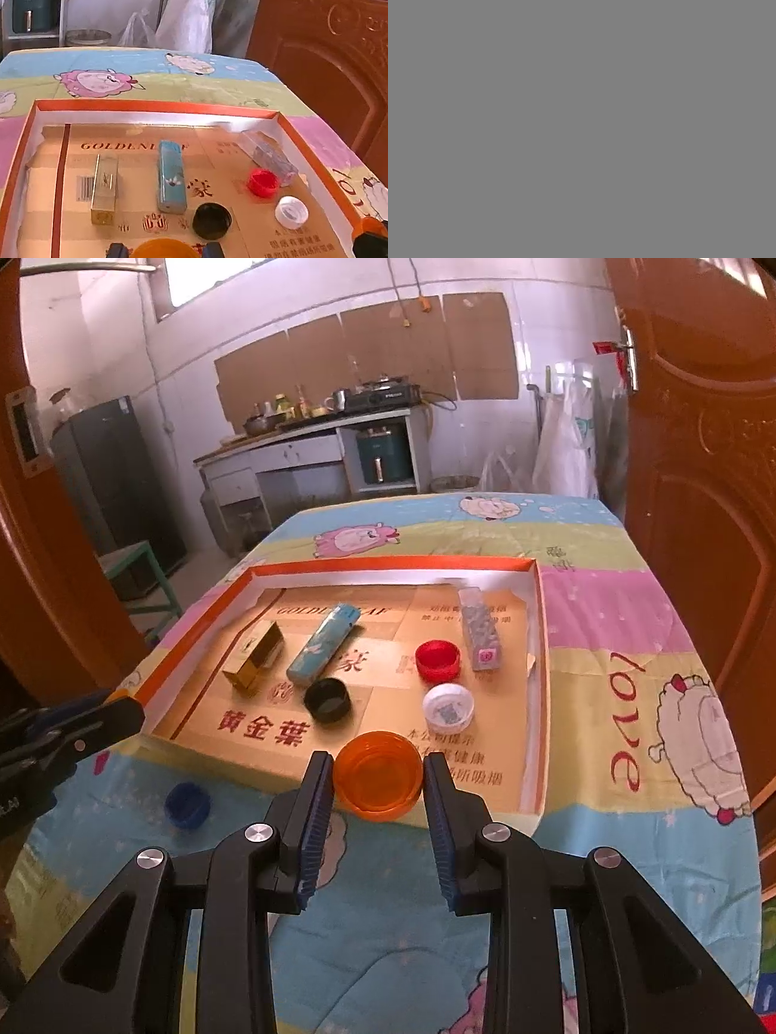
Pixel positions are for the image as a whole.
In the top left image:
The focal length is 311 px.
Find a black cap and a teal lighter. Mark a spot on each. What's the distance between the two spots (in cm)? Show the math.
Black cap: pixel (212, 220), depth ≈ 24.3 cm
Teal lighter: pixel (171, 183), depth ≈ 26.3 cm
Difference across the image ≈ 4.3 cm
Depth difference = 26.3 − 24.3 = 2.0 cm
Straight-line distance = √(difference across the image² + depth difference²) = √(4.3² + 2.0²) = 4.7 cm
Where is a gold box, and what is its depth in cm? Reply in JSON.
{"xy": [104, 192], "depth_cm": 23.6}
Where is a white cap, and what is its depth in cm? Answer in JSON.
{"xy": [291, 213], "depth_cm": 26.1}
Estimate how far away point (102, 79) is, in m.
0.45
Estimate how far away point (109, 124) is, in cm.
34.5
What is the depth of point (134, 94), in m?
0.42
